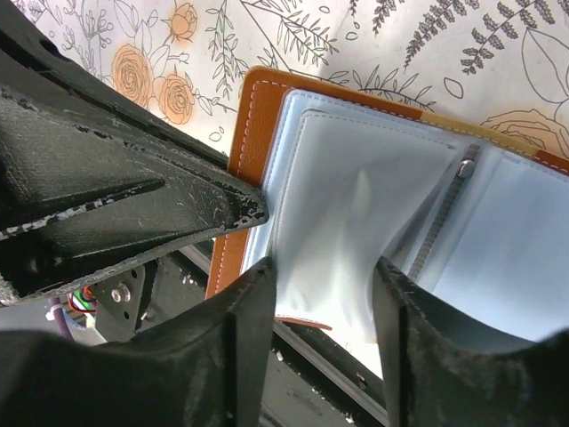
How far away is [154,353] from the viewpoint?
59mm

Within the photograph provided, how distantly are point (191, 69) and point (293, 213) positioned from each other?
116mm

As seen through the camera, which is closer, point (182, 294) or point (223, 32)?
point (223, 32)

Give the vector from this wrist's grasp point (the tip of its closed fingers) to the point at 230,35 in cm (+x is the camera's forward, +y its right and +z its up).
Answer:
(3.9, -4.1, 10.5)

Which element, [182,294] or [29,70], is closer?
[29,70]

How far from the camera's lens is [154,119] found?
13.2 centimetres

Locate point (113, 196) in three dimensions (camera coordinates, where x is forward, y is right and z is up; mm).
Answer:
(123, -52, 5)

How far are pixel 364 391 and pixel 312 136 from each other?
138mm

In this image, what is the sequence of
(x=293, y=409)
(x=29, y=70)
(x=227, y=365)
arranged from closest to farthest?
(x=227, y=365)
(x=29, y=70)
(x=293, y=409)

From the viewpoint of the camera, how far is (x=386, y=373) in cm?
11.8

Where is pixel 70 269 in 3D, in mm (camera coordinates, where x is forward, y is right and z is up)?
(131, -68, -18)

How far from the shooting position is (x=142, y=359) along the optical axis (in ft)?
0.15

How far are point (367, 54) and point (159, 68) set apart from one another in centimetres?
12.7

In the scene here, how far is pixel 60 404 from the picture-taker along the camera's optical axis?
0.04 m

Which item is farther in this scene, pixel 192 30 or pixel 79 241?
pixel 192 30

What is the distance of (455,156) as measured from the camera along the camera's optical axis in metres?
0.12

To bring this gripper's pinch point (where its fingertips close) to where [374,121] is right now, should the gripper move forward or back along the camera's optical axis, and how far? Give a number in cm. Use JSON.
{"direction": "back", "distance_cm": 2.8}

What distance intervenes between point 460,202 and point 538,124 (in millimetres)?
35

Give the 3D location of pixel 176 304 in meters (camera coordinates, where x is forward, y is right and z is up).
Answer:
(0.265, -0.071, -0.061)

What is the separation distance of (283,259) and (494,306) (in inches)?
3.14

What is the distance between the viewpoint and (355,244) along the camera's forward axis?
0.461 ft

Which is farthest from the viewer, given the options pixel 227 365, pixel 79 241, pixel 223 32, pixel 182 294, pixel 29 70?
pixel 182 294

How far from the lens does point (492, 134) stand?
126mm

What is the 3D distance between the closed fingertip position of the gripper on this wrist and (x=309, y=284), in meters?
0.01

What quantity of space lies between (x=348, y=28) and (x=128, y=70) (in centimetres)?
14.7

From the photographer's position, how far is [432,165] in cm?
12.4

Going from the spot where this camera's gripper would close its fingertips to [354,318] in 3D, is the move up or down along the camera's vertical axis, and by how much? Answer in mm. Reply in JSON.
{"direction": "down", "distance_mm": 23}
